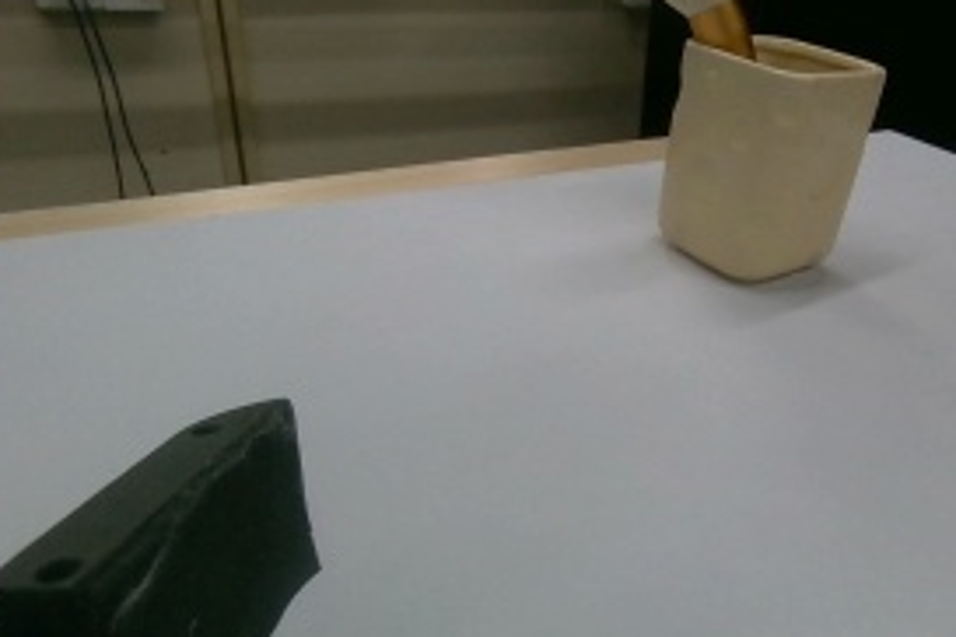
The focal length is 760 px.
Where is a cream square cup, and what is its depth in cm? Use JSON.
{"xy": [775, 113], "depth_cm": 35.1}
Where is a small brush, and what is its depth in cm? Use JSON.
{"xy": [719, 26], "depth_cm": 36.8}
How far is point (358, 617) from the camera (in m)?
0.21
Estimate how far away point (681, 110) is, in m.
0.39
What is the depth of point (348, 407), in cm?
28.3
